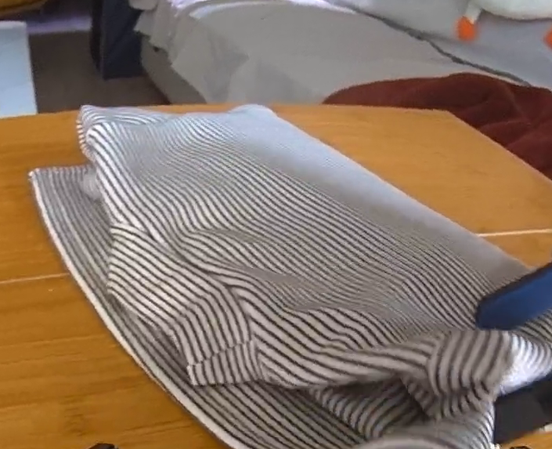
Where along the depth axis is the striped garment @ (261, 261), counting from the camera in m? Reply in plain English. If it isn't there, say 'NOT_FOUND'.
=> The depth at the striped garment @ (261, 261) is 0.265 metres.
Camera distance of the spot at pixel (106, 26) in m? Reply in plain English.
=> The depth of the spot at pixel (106, 26) is 2.294 metres.
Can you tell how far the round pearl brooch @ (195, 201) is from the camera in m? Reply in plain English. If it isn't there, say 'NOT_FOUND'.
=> NOT_FOUND
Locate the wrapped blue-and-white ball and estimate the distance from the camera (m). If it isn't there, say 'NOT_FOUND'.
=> NOT_FOUND
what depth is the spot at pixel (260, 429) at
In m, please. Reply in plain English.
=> The camera sees the spot at pixel (260, 429) at a depth of 0.193 metres.
